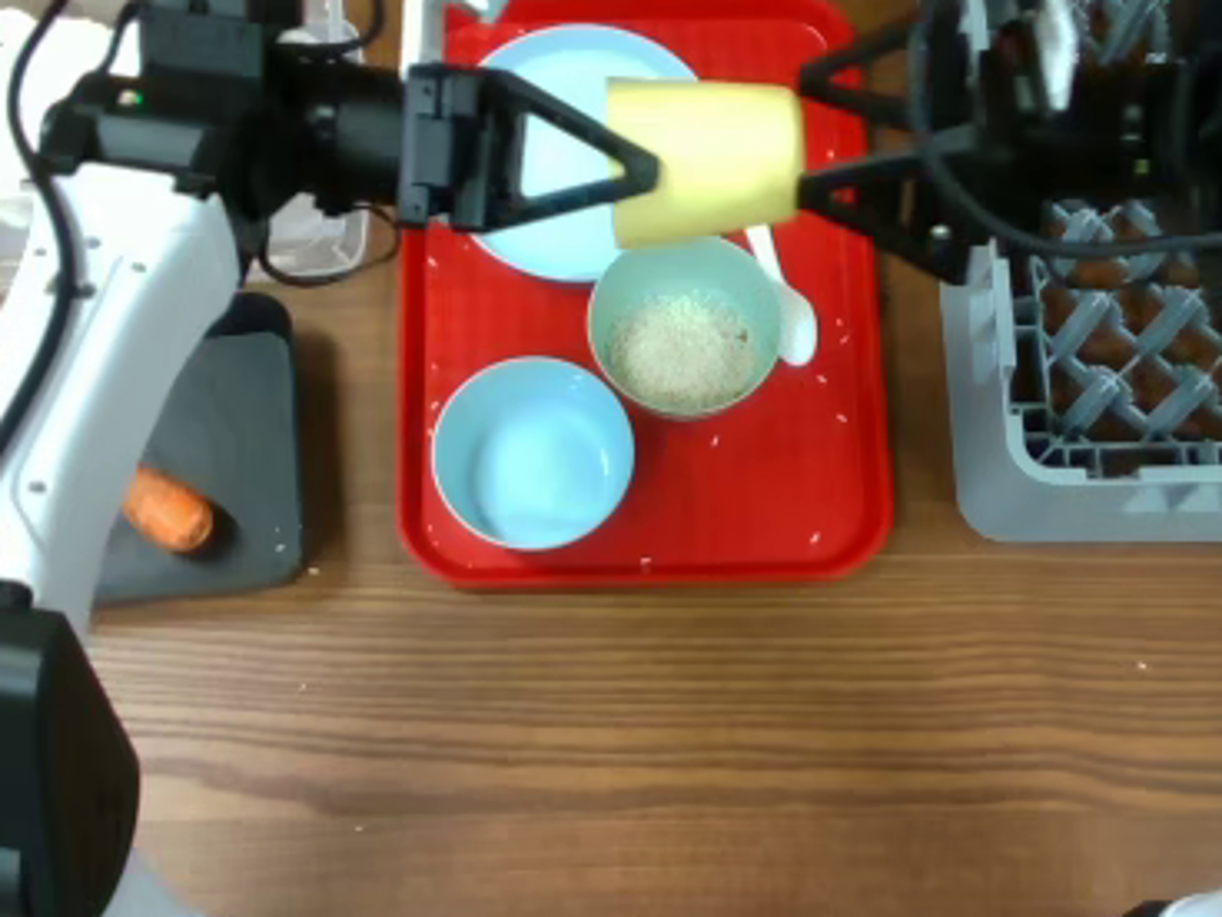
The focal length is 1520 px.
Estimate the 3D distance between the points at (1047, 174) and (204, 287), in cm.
33.5
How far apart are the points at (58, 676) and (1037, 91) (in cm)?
43.6
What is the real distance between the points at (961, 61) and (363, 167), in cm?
27.8
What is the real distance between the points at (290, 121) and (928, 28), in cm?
28.9
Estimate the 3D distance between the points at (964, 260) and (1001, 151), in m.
0.052
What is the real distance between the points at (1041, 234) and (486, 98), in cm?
23.7
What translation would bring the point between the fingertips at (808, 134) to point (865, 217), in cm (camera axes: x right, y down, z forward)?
1.9, 4.3, -3.8
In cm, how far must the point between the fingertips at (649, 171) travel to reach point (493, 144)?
6.7
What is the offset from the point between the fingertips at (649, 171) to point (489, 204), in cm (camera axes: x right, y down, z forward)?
-6.6, 1.6, -1.2
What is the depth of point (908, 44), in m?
0.688
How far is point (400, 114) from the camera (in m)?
0.592
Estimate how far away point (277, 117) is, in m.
0.582
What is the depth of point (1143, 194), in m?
0.648
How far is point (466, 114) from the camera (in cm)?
59.8
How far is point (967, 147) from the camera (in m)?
0.595
